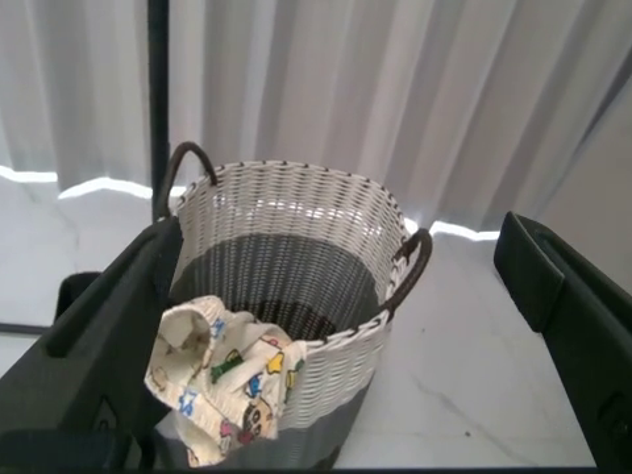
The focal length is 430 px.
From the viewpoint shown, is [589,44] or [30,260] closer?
[30,260]

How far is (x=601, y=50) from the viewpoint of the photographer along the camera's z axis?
1274 millimetres

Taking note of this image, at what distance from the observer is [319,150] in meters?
1.403

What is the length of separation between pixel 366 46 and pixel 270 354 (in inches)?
42.20

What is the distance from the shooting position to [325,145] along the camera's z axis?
1.394 meters

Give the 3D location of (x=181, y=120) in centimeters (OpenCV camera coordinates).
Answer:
(-42.4, -36.7, 132.2)

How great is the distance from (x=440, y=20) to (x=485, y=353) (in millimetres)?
913

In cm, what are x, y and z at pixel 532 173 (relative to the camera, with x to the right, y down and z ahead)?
(75.8, -22.4, 149.3)

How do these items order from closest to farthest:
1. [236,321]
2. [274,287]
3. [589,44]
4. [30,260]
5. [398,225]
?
[236,321]
[398,225]
[274,287]
[30,260]
[589,44]

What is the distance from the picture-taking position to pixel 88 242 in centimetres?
113.4

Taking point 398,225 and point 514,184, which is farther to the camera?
point 514,184

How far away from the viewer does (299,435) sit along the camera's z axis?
48.5 centimetres

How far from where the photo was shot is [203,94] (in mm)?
1239

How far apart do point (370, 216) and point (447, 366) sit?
1.566 feet

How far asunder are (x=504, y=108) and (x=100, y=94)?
125.9 cm

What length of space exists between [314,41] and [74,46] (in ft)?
2.221

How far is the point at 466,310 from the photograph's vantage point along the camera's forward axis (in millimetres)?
1204

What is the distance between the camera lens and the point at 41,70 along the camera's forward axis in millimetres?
1190

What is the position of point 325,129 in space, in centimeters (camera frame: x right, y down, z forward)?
(3.1, -34.3, 135.5)

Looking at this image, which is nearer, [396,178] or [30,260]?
[30,260]

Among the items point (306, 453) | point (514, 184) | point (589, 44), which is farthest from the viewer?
point (514, 184)

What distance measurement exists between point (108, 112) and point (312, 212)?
898mm

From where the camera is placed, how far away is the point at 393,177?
1462mm
